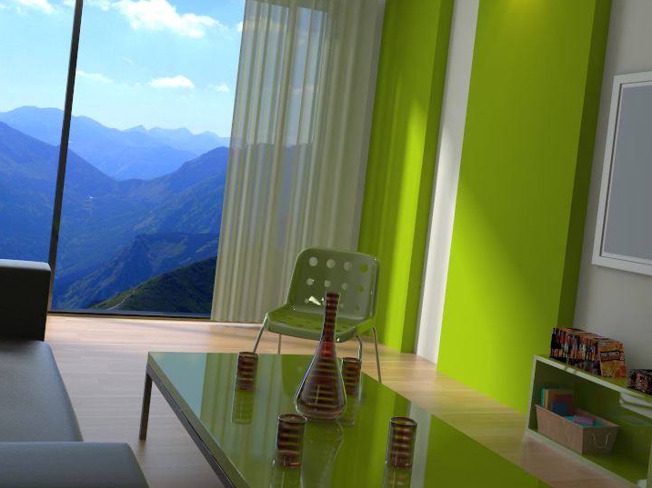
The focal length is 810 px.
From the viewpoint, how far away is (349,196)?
6120 millimetres

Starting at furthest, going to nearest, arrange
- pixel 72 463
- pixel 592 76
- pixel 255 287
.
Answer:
pixel 255 287 > pixel 592 76 > pixel 72 463

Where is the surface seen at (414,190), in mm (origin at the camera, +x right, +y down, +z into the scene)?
(610, -371, 5540)

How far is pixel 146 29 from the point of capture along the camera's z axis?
453 inches

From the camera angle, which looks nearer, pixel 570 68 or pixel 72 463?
pixel 72 463

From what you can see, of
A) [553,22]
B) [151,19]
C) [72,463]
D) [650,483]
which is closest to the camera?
[72,463]

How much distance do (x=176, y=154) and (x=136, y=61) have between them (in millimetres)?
1440

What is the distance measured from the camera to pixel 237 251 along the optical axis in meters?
5.85

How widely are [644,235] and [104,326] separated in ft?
11.2

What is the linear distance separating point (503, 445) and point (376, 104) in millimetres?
3261

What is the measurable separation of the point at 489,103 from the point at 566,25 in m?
0.74

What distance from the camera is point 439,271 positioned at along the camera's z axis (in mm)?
5346

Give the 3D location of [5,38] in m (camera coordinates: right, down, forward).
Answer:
(-4.29, -2.76, 10.88)

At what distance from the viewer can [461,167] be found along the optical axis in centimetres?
499

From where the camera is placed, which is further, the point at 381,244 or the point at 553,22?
the point at 381,244

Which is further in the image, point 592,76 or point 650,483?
point 592,76

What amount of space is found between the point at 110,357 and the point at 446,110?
8.77 ft

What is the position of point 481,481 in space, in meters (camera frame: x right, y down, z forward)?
(0.41, 0.63, 2.14)

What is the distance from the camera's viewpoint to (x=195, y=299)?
11.9 metres

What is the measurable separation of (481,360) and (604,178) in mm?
1327

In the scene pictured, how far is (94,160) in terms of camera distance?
37.7ft

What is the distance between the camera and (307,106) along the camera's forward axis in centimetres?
592

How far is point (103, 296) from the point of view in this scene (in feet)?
38.5
